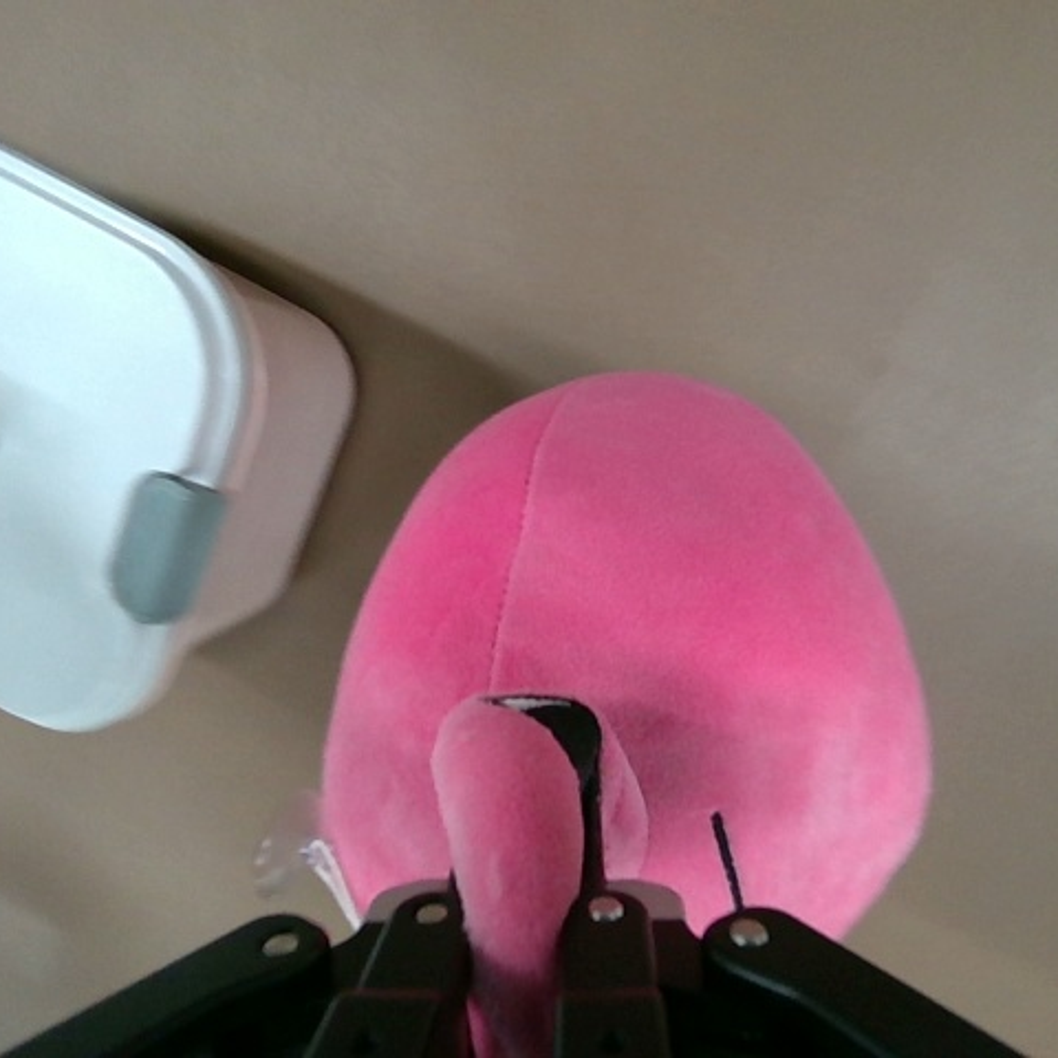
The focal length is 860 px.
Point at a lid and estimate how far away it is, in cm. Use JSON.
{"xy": [67, 353], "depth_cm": 35.9}
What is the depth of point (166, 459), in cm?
35.4
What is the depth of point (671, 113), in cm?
43.0
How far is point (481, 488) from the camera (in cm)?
19.7
